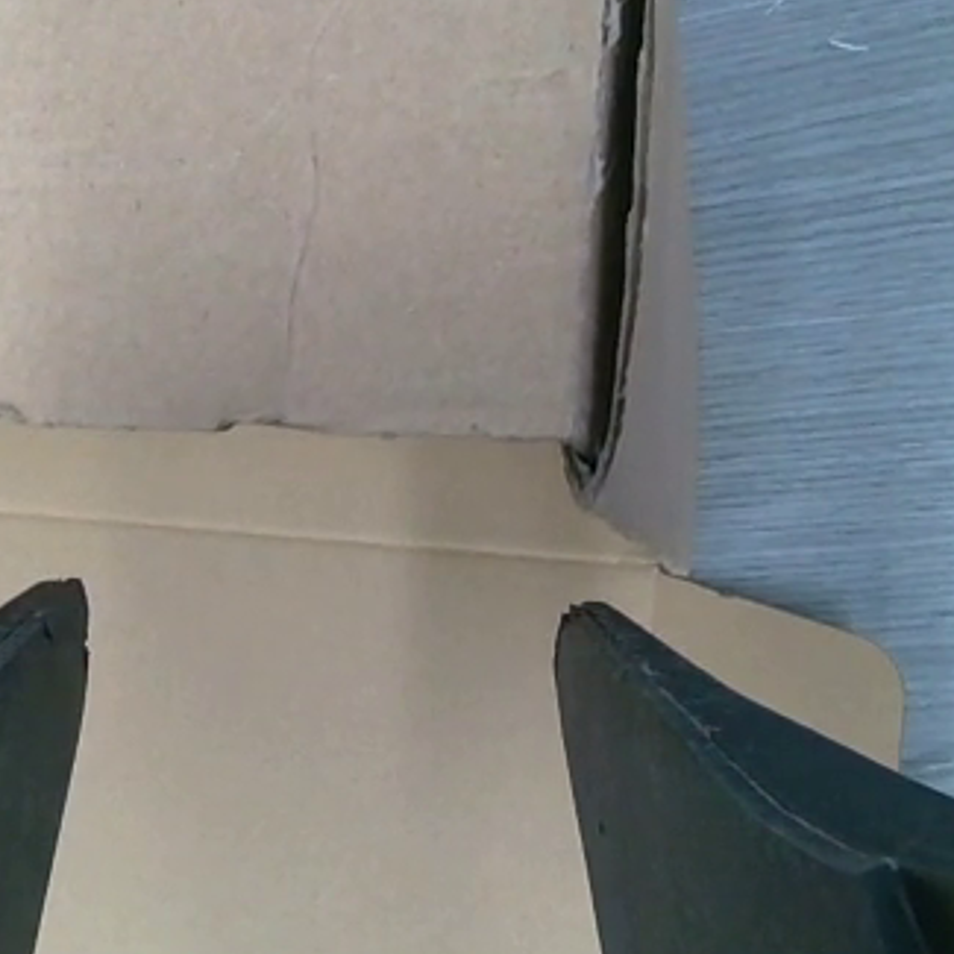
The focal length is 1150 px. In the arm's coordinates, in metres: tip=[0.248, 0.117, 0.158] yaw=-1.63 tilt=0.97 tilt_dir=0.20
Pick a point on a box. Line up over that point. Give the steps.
Box: pixel (306, 145)
Going straight down, the gripper lands at: (528, 584)
Offset right in the picture ≈ 0.014 m (measured in the arm's xy plane; from this camera angle, the point appears left of the landing spot)
Offset up in the picture ≈ 0.048 m
Picture right, in the arm's axes = (cos(yaw), sin(yaw)) = (cos(-1.63), sin(-1.63)) = (-0.059, -0.998)
Picture up, in the arm's axes = (-sin(yaw), cos(yaw)) = (0.998, -0.059)
Move = offset right · picture right + offset up · picture up = 0.014 · (-0.059, -0.998) + 0.048 · (0.998, -0.059) = (0.047, -0.017) m
New position = tip + move = (0.248, 0.117) + (0.047, -0.017) = (0.295, 0.100) m
Length of the move = √(0.047² + (-0.017)²) = 0.050 m
Lined up already (within 0.02 m)? 0.050 ≥ 0.02, so no
